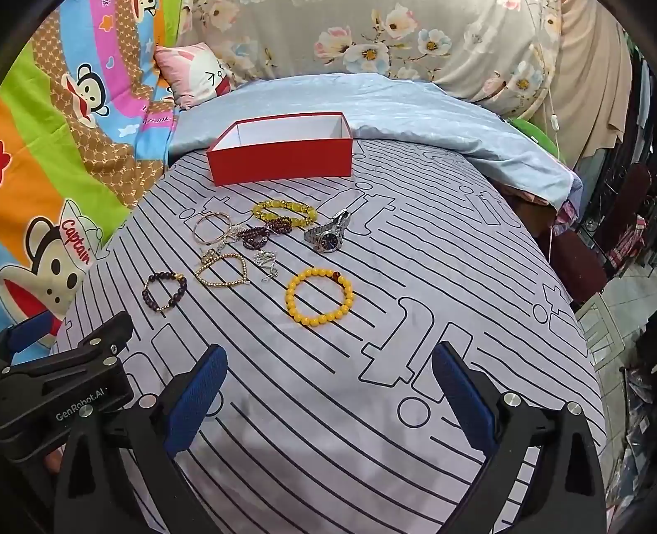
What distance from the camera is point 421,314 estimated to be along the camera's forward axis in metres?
0.224

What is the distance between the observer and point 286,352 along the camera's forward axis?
0.658 ft

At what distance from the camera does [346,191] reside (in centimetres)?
36.0

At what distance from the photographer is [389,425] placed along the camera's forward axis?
0.158 meters

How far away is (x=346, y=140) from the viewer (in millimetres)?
347

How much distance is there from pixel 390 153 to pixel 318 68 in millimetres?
925

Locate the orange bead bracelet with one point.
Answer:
[319,296]

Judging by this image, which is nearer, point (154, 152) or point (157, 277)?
point (157, 277)

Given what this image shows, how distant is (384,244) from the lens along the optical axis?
28.7 cm

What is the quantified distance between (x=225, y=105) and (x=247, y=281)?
0.783 m

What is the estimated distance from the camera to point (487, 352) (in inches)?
7.57

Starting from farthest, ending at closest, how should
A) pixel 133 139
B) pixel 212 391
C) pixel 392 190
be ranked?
pixel 133 139 → pixel 392 190 → pixel 212 391

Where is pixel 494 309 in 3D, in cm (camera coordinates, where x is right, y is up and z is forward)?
(17.1, -4.2, 22.2)

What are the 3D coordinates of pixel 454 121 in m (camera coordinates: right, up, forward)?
(0.364, 0.425, 0.596)

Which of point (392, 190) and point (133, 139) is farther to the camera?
point (133, 139)

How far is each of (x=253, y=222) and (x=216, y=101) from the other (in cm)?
84.1

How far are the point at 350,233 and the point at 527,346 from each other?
236 mm

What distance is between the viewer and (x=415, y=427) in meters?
0.155
